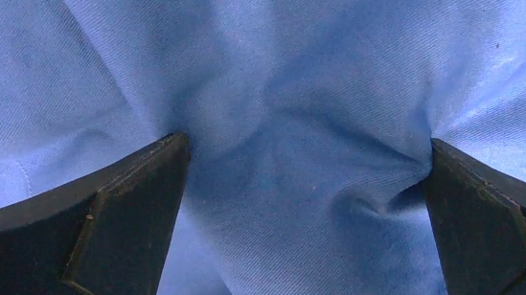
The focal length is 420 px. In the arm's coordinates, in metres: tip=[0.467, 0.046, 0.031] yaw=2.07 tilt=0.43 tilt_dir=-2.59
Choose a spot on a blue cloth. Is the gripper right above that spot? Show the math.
Blue cloth: at (324, 11)
Where the gripper would land: (301, 143)
Offset right in the picture ≈ 0.007 m
Offset up in the picture ≈ 0.049 m
Picture right, in the arm's axes = (cos(yaw), sin(yaw)) = (cos(2.07), sin(2.07)) = (-0.479, 0.878)
Picture up, in the arm's axes = (-sin(yaw), cos(yaw)) = (-0.878, -0.479)
Move = offset right * picture right + offset up * picture up = 0.007 * (-0.479, 0.878) + 0.049 * (-0.878, -0.479) = (-0.046, -0.017) m
Target = tip + move = (0.467, 0.046) + (-0.046, -0.017) = (0.421, 0.029) m
Length of the move = sqrt((-0.046)^2 + (-0.017)^2) = 0.049 m
Lined up (within 0.02 m)? 0.049 >= 0.02, so no
